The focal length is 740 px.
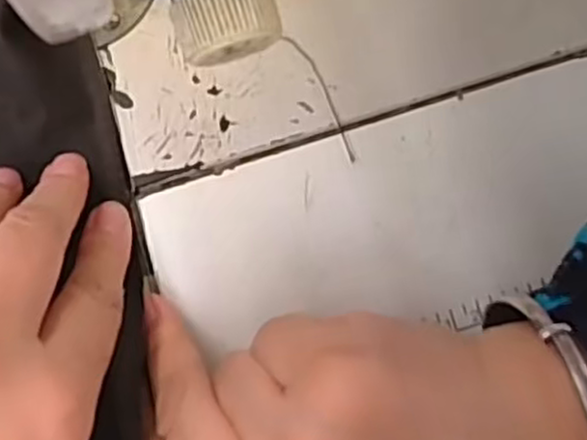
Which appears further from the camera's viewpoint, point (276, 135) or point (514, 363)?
point (276, 135)

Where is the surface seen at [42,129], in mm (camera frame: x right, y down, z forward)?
(-87, -31, 247)

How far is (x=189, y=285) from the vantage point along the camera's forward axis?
0.855ft

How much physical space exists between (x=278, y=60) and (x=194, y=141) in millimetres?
42

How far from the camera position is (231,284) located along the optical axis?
262 millimetres

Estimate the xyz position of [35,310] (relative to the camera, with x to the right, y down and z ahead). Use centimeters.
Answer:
(-7.0, 2.4, 19.6)

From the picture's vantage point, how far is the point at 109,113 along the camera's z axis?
0.838ft

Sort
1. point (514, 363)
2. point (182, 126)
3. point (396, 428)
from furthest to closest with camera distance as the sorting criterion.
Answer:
1. point (182, 126)
2. point (514, 363)
3. point (396, 428)

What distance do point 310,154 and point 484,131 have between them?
63 millimetres

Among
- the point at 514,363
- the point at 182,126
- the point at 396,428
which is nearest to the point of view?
the point at 396,428

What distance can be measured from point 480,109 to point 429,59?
0.085ft

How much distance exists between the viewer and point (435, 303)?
0.900 feet

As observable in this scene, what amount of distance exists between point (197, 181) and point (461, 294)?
0.102 metres

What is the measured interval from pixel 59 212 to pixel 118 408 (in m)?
0.065

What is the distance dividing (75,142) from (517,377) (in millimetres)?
157

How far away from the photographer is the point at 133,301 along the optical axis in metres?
0.251

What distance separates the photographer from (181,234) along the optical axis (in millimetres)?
261

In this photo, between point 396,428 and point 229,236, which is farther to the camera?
point 229,236

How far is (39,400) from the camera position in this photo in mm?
175

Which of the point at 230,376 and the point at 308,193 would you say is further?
the point at 308,193

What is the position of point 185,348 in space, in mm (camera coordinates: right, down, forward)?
(-35, 40, 237)

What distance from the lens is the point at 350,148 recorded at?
0.882 feet

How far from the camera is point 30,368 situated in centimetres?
17.8
